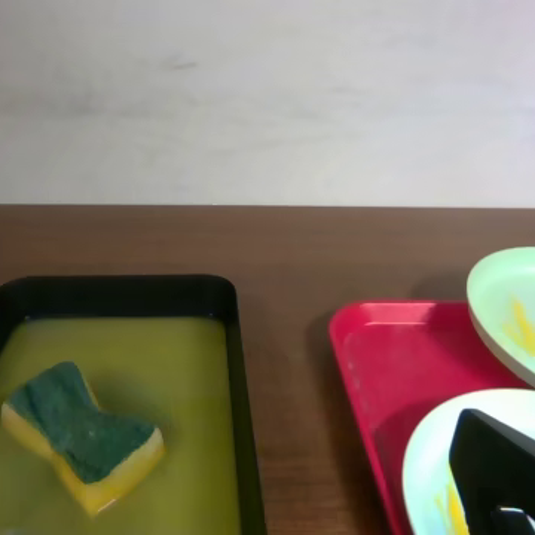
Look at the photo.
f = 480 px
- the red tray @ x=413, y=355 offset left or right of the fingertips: 15 cm right
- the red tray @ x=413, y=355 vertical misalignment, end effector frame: 15 cm down
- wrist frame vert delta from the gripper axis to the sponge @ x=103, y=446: 13 cm down
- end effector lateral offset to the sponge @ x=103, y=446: 6 cm left
